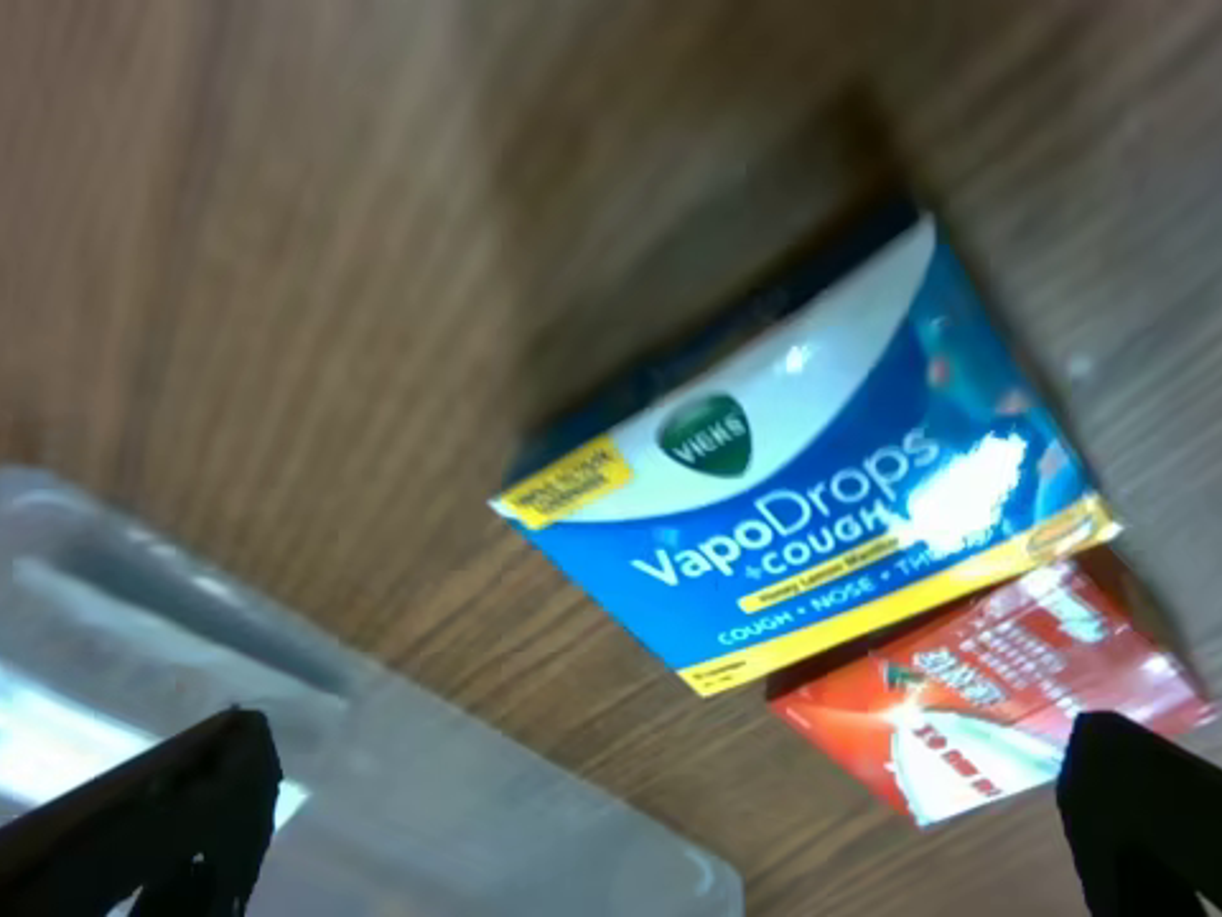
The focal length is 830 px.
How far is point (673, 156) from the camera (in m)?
0.170
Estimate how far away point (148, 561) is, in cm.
25.4
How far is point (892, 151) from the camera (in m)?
0.164
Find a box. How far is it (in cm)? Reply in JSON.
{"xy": [821, 472], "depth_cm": 16.9}
